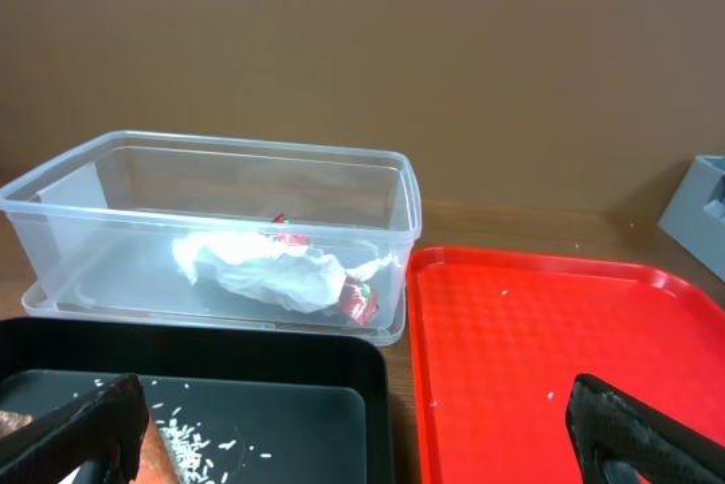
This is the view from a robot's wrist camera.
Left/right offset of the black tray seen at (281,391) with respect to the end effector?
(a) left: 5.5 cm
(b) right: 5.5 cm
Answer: a
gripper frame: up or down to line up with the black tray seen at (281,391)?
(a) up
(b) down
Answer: b
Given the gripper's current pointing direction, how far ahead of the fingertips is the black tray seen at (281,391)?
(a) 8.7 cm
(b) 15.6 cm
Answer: b
